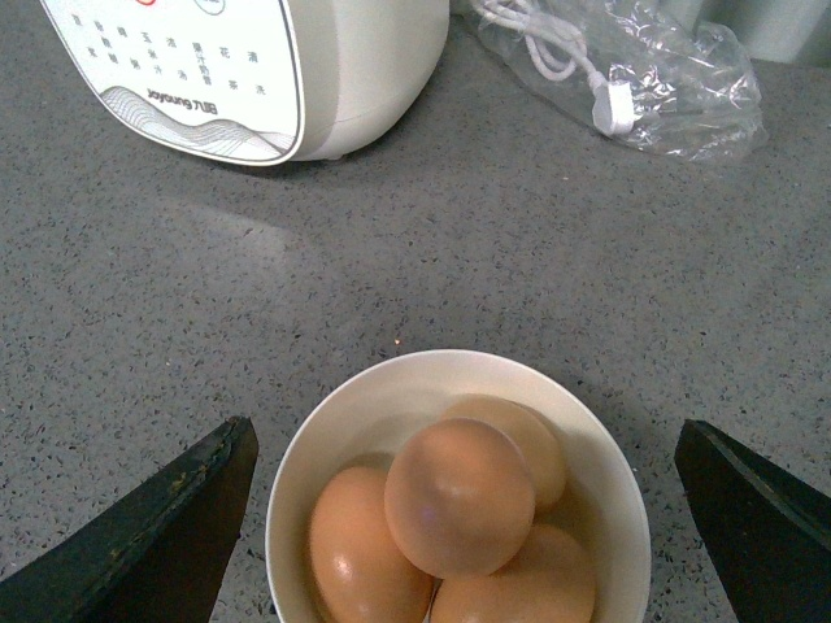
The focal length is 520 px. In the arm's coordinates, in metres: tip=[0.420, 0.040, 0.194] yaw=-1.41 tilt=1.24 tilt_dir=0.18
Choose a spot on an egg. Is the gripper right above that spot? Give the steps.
Egg: pixel (460, 487)
Where the gripper would land: (451, 503)
Offset right in the picture ≈ 0.002 m
Offset up in the picture ≈ 0.004 m
Picture right, in the arm's axes = (cos(yaw), sin(yaw)) = (cos(-1.41), sin(-1.41)) = (0.160, -0.987)
Picture up, in the arm's axes = (-sin(yaw), cos(yaw)) = (0.987, 0.160)
Move = offset right * picture right + offset up * picture up = 0.002 * (0.160, -0.987) + 0.004 * (0.987, 0.160) = (0.004, -0.001) m
Target = tip + move = (0.420, 0.040) + (0.004, -0.001) = (0.424, 0.039) m
Length of the move = sqrt(0.004^2 + (-0.001)^2) = 0.004 m
Lined up (within 0.02 m)? 0.004 < 0.02, so yes
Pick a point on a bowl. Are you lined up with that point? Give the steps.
Bowl: pixel (365, 421)
Where the gripper would land: (451, 503)
Offset right in the picture ≈ -0.030 m
Offset up in the picture ≈ 0.050 m
Picture right, in the arm's axes = (cos(yaw), sin(yaw)) = (cos(-1.41), sin(-1.41)) = (0.160, -0.987)
Picture up, in the arm's axes = (-sin(yaw), cos(yaw)) = (0.987, 0.160)
Move = offset right * picture right + offset up * picture up = -0.030 * (0.160, -0.987) + 0.050 * (0.987, 0.160) = (0.045, 0.038) m
Target = tip + move = (0.420, 0.040) + (0.045, 0.038) = (0.465, 0.078) m
Length of the move = sqrt(0.045^2 + 0.038^2) = 0.059 m
Lined up (within 0.02 m)? 0.059 >= 0.02, so no
